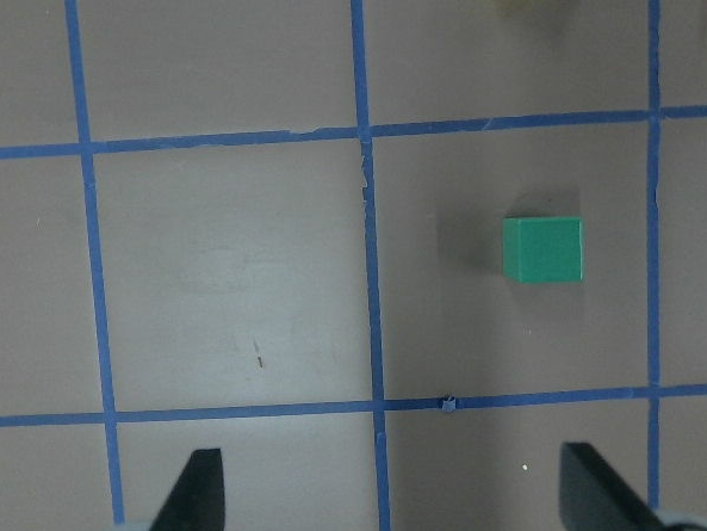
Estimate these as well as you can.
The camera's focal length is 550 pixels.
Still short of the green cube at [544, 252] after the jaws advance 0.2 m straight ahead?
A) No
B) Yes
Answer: B
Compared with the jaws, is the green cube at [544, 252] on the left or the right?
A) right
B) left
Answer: A
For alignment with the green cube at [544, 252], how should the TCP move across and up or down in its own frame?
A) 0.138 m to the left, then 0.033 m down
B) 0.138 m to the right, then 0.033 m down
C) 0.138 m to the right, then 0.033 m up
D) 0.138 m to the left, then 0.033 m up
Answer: C
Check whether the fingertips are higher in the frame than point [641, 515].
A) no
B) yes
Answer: B
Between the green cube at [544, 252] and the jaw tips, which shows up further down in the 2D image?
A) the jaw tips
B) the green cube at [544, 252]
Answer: A
